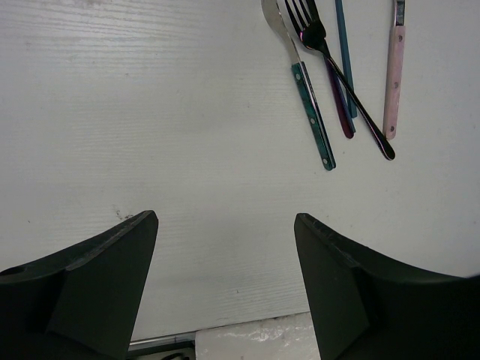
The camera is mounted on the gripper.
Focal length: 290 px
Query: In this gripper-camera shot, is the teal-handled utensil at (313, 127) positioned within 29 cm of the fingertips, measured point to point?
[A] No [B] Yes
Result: B
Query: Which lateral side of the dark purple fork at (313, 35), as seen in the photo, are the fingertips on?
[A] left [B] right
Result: A
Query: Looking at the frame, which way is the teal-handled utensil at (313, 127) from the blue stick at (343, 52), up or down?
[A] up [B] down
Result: B
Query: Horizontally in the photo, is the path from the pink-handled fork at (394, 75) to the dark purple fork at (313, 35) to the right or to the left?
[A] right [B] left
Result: B
